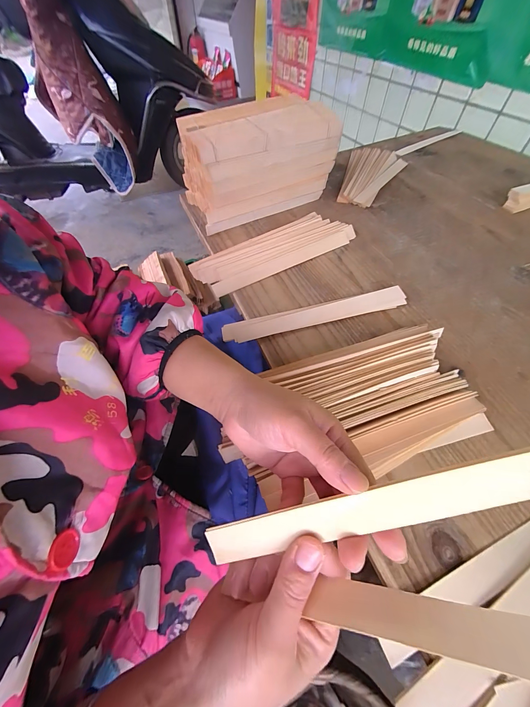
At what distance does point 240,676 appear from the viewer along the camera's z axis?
147 mm

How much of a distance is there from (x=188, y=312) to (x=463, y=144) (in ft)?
2.789

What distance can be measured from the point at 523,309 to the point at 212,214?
49.5 centimetres

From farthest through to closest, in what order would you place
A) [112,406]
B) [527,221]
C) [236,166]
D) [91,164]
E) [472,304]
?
[91,164] → [527,221] → [236,166] → [472,304] → [112,406]

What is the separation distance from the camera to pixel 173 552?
12.00 inches

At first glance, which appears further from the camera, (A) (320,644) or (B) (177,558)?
(B) (177,558)

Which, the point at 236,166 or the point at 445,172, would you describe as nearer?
the point at 236,166

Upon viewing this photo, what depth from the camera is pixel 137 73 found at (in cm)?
99.9

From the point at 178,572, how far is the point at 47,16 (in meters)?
1.575

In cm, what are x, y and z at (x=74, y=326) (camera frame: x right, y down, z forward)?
(-13.3, -2.0, 18.4)

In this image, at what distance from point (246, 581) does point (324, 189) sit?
0.617 m

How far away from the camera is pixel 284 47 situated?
1.138 meters

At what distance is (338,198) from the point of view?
0.536 metres

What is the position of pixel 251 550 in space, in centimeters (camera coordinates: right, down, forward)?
(-0.9, 12.3, 17.9)

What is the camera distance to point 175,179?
1567 millimetres

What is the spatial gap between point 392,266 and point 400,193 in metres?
0.240

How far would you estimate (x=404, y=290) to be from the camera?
1.291 feet

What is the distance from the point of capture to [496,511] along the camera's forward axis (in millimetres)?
253

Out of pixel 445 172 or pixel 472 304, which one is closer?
pixel 472 304

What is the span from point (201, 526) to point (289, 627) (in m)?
0.194

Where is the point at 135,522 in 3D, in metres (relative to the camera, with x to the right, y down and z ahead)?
(-0.140, 0.179, 0.299)

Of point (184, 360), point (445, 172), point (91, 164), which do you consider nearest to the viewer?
point (184, 360)

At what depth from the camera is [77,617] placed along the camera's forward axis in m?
0.243
